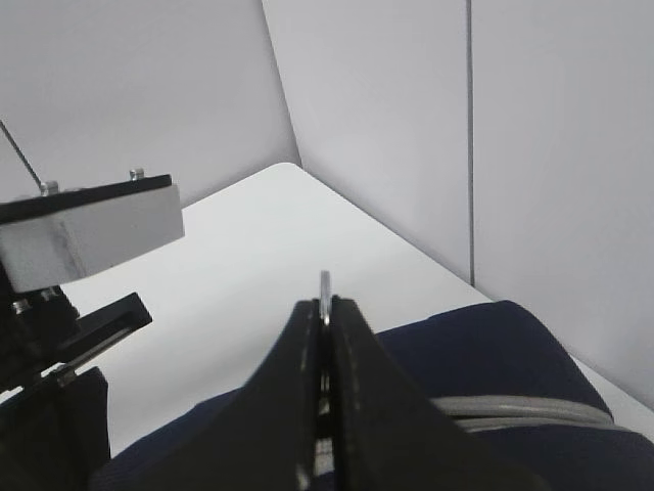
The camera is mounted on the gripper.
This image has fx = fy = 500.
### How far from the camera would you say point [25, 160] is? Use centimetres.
63.8 cm

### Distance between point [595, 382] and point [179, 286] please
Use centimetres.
46.9 cm

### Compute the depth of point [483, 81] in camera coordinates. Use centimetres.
39.2 cm

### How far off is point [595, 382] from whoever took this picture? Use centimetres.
42.0 cm

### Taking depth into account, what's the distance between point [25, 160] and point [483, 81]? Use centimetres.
56.2 cm

